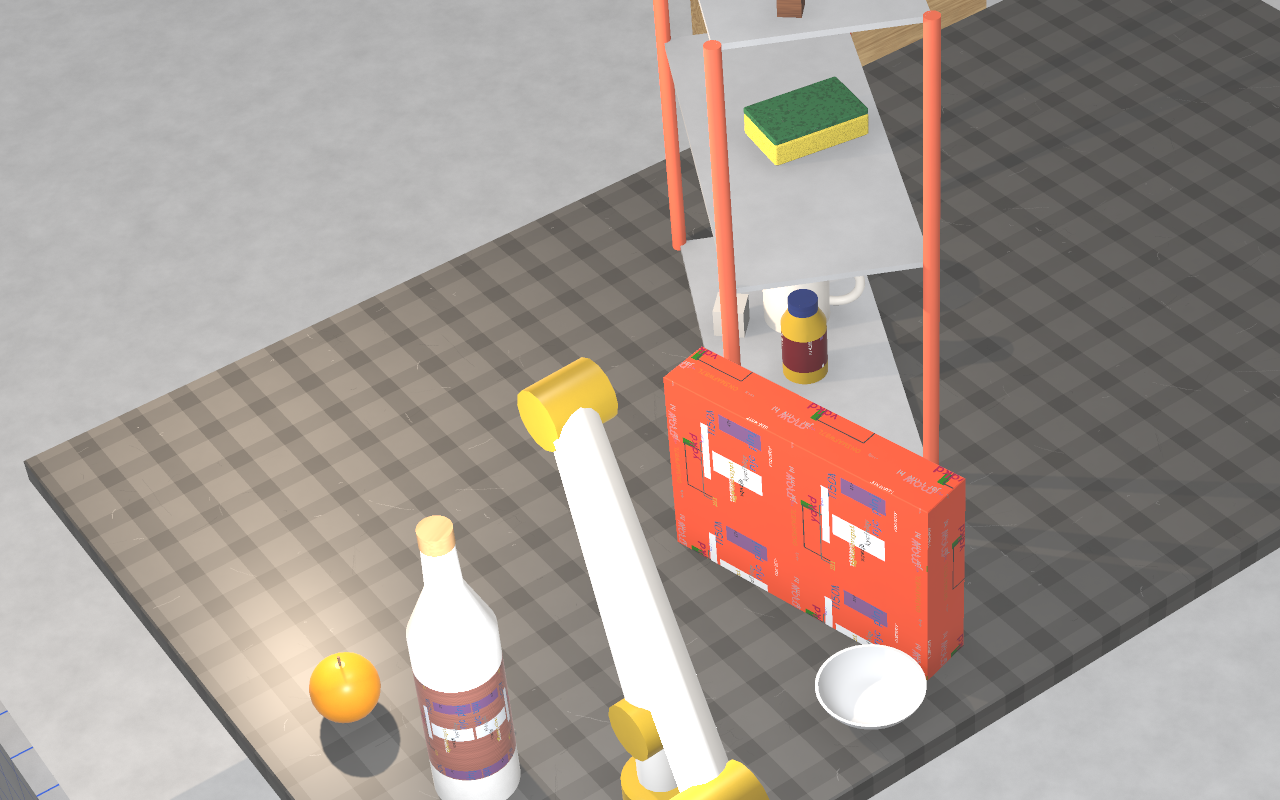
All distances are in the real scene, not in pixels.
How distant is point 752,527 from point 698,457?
81mm

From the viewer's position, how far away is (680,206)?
276.1cm

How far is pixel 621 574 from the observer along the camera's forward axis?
1.913 meters

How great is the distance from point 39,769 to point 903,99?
134.4 cm

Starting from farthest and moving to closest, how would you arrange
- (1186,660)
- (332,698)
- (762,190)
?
(1186,660), (762,190), (332,698)

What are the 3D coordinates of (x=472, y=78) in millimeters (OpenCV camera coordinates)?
(-305, -585, 4720)

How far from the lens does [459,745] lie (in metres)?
2.174

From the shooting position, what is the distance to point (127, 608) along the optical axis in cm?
375.2

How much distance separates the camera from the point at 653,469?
253.9 centimetres

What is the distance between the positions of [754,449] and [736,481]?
5.7 centimetres

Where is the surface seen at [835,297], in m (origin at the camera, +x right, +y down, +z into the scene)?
(0.201, -0.106, 2.672)

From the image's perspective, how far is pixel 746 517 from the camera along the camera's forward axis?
2357mm

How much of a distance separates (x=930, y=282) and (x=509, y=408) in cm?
50.1

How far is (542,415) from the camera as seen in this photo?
198.3cm

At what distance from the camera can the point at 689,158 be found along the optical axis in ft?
9.592

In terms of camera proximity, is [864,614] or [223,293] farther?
[223,293]

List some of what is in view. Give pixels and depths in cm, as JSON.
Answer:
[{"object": "box", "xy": [817, 509], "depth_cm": 227.4}, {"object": "bottle", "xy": [804, 338], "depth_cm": 256.9}]

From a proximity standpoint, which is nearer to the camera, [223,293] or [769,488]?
[769,488]
